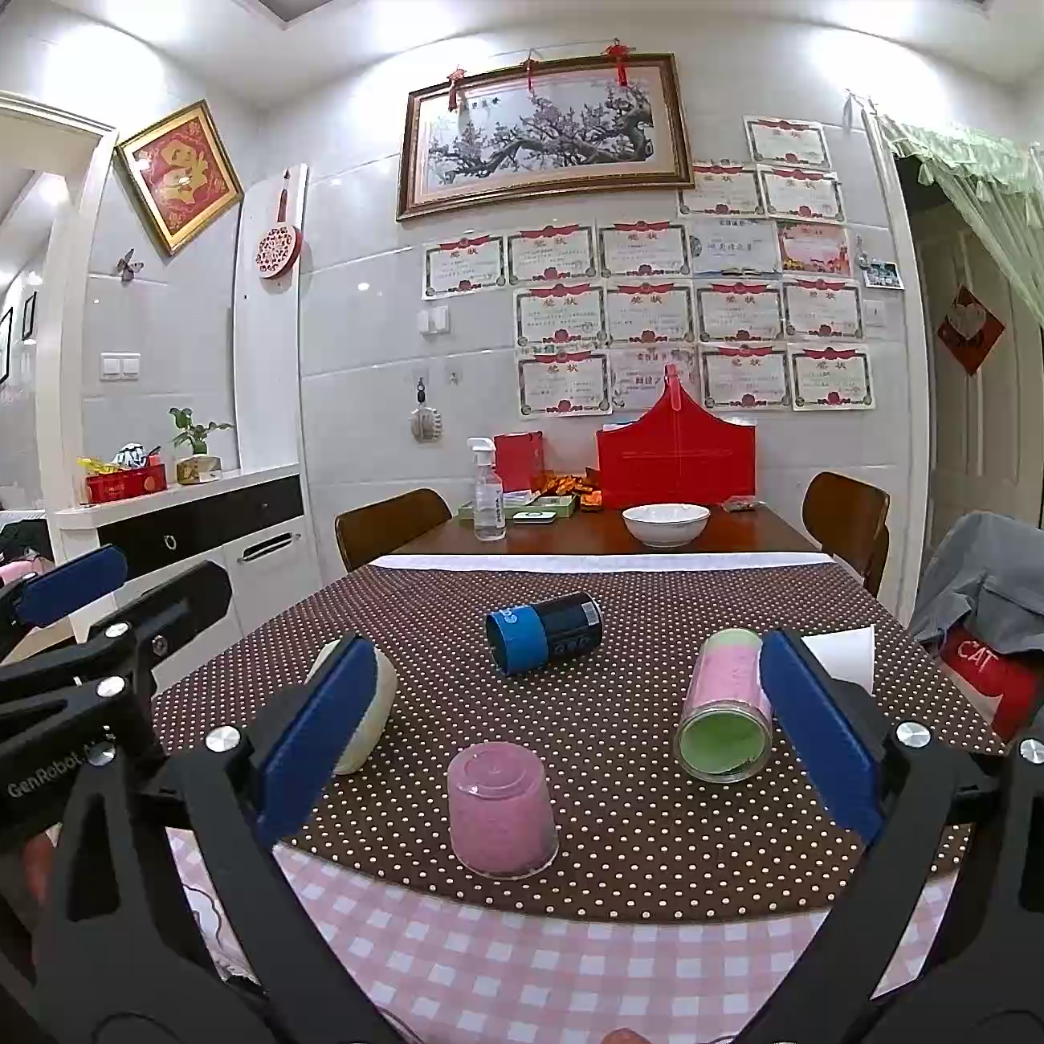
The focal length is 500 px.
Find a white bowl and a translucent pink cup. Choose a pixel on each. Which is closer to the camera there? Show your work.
White bowl: pixel (656, 524), depth ≈ 89.9 cm
Translucent pink cup: pixel (500, 809), depth ≈ 22.4 cm
Depths: 22.4 < 89.9
Closer to the camera: translucent pink cup
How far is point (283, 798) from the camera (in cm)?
6.5
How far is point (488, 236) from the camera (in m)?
1.422
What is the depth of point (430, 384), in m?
1.532
